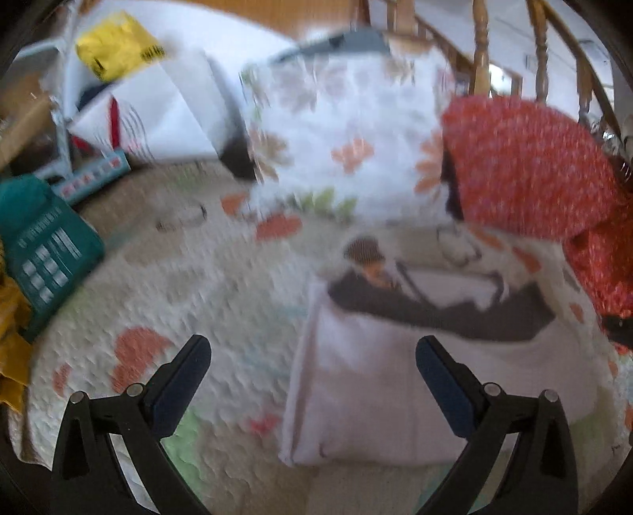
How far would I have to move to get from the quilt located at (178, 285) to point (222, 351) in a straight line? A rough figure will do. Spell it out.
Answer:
Thirteen centimetres
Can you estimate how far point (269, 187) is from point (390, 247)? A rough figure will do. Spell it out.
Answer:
Twenty-six centimetres
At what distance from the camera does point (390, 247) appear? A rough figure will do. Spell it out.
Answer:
Forty centimetres
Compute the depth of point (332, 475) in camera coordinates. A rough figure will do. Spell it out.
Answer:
Fifteen centimetres
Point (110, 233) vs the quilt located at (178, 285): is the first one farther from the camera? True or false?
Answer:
True
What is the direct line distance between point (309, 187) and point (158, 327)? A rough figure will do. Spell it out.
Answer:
Thirty-five centimetres
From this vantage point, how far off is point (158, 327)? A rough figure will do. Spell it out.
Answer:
Twenty-five centimetres
